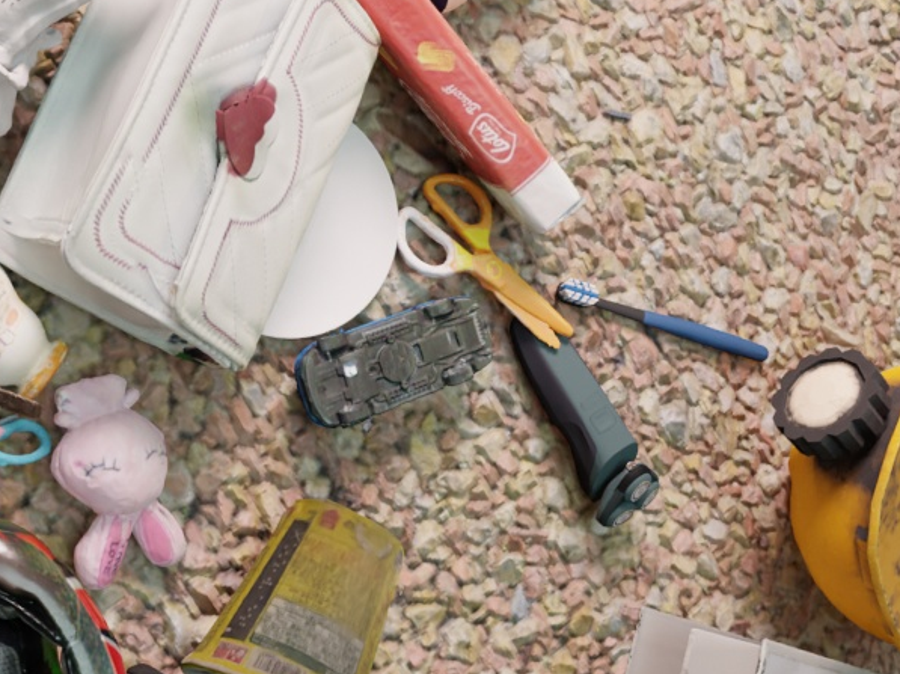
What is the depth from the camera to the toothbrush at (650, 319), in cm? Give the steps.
Edge pixels: (558, 286), (768, 357)
Physical span parallel to the image plane ≈ 14.1 cm
Span in pixels = √((768 - 558)² + (357 - 286)²) = 222 px
Focal length ≈ 1380 px
Depth = focal length · physical span / span in pixels = 1380 · 14.1 / 222 = 87.6 cm
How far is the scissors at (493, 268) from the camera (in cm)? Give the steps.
Edge pixels: (398, 233), (573, 333)
Physical span parallel to the image plane ≈ 11.8 cm
Span in pixels = √((573 - 398)² + (333 - 233)²) = 202 px
Depth = focal length · physical span / span in pixels = 1380 · 11.8 / 202 = 80.6 cm
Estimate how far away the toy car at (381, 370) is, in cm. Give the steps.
Edge pixels: (297, 393), (486, 330)
Physical span parallel to the image plane ≈ 11.2 cm
Span in pixels = √((486 - 297)² + (393 - 330)²) = 199 px
Depth = focal length · physical span / span in pixels = 1380 · 11.2 / 199 = 77.7 cm
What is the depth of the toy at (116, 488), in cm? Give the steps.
Edge pixels: (64, 385), (112, 582)
Physical span parallel to the image plane ≈ 10.3 cm
Span in pixels = √((112 - 64)² + (582 - 385)²) = 203 px
Depth = focal length · physical span / span in pixels = 1380 · 10.3 / 203 = 70.0 cm
